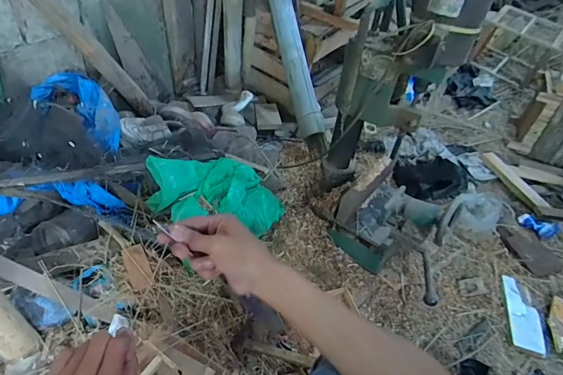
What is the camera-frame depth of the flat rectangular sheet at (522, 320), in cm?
99.3
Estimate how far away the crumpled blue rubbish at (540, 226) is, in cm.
119.3
